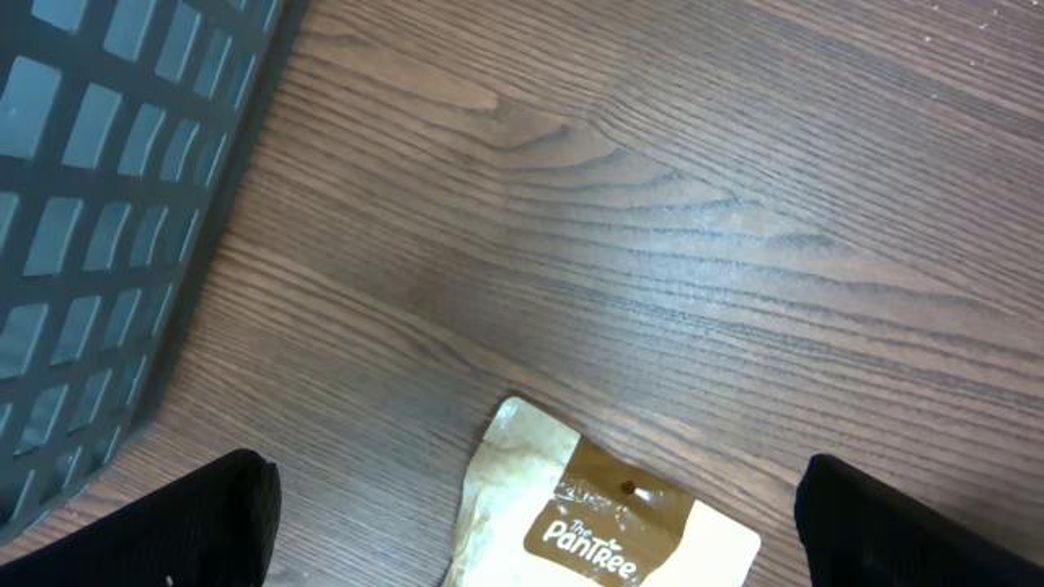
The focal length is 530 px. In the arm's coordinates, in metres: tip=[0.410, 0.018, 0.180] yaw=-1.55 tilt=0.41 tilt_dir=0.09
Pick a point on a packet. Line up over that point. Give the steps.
Packet: at (575, 520)
Where the gripper would land: (534, 343)
Error right in the picture ≈ 0.021 m
Error up in the picture ≈ -0.085 m
Picture right, in the arm's axes = (cos(yaw), sin(yaw)) = (cos(-1.55), sin(-1.55)) = (0.021, -1.000)
Picture up, in the arm's axes = (-sin(yaw), cos(yaw)) = (1.000, 0.021)
Move = error right × picture right + error up × picture up = 0.021 × (0.021, -1.000) + (-0.085) × (1.000, 0.021) = (-0.085, -0.023) m
Goal = tip + move = (0.410, 0.018) + (-0.085, -0.023) = (0.325, -0.005) m
Length of the move = √((-0.085)² + (-0.023)²) = 0.088 m
Already lined up (within 0.02 m)? 0.088 ≥ 0.02, so no
